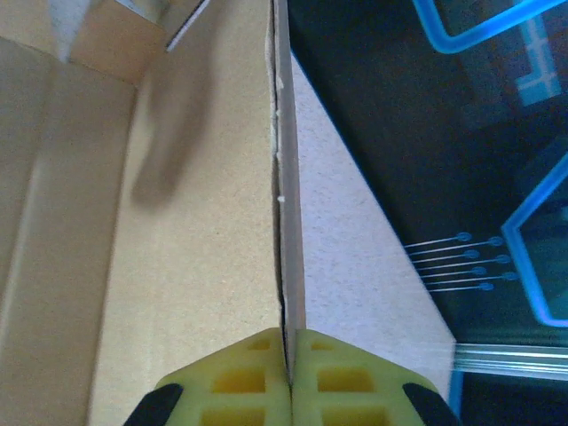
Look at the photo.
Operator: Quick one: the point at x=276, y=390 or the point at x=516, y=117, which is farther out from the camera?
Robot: I'd go with the point at x=516, y=117.
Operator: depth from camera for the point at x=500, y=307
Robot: The camera is 58.5 cm from the point at x=500, y=307.
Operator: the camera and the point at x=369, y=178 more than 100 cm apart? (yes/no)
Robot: No.
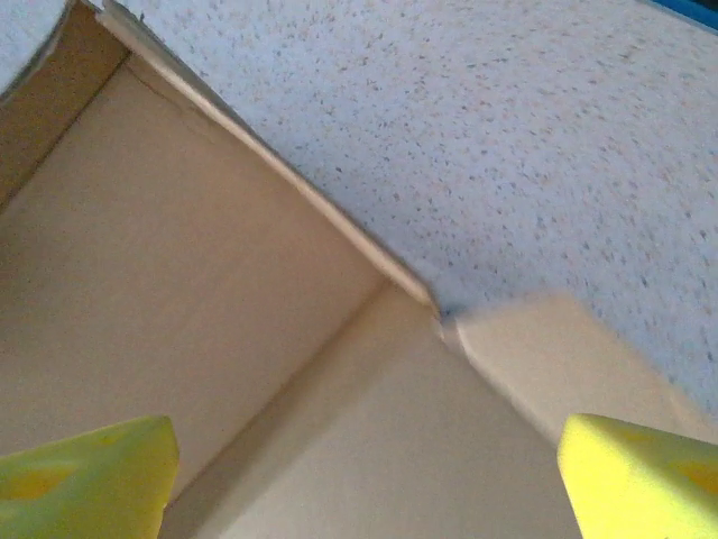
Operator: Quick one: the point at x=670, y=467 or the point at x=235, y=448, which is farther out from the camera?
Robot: I'd go with the point at x=235, y=448.
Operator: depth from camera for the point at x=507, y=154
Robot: The camera is 27.2 cm from the point at x=507, y=154.
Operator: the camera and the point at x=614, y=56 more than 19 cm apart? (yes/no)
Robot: Yes.
